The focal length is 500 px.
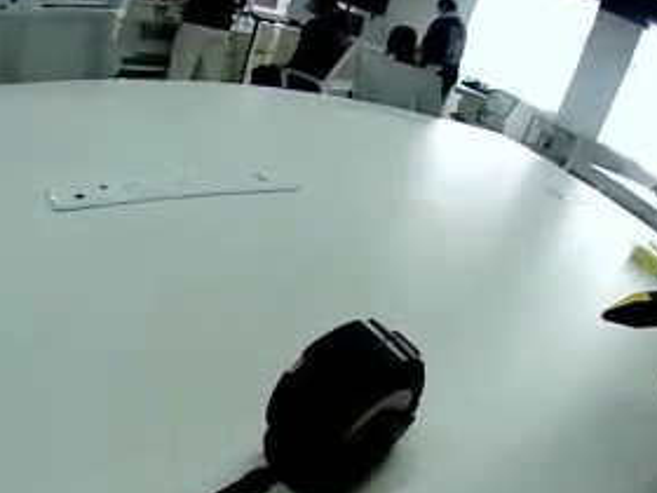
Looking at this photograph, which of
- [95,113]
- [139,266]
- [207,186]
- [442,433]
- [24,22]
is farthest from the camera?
[24,22]

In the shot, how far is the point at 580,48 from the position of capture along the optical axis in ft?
16.018

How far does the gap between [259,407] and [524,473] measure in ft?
0.624

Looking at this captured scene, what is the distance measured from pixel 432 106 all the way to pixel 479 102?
155.94 inches

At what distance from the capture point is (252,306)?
1.239 ft

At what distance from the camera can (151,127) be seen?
0.713m

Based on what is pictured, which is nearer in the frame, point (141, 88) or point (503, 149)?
point (141, 88)

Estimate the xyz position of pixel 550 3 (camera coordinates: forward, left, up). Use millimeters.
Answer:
(5072, -2603, 3080)

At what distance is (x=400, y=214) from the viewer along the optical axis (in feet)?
2.182

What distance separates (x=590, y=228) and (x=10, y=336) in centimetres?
115.4

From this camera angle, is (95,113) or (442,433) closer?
(442,433)

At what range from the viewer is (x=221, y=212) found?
1.667ft

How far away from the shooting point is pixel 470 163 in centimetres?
116.0

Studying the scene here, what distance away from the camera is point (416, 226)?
2.114ft

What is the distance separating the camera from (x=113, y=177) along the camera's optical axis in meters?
0.519

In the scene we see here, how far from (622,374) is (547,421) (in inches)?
7.69

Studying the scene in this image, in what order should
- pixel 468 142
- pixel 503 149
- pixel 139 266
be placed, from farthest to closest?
1. pixel 503 149
2. pixel 468 142
3. pixel 139 266

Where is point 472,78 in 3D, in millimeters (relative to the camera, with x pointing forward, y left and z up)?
(5892, -1792, 2197)

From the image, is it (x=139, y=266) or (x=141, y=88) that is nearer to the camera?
(x=139, y=266)

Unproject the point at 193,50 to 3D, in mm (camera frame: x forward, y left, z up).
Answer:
(2874, 816, 1263)

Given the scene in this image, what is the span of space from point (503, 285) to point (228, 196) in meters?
0.337

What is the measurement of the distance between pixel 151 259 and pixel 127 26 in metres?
3.075

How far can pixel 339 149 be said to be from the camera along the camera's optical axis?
87.5 cm
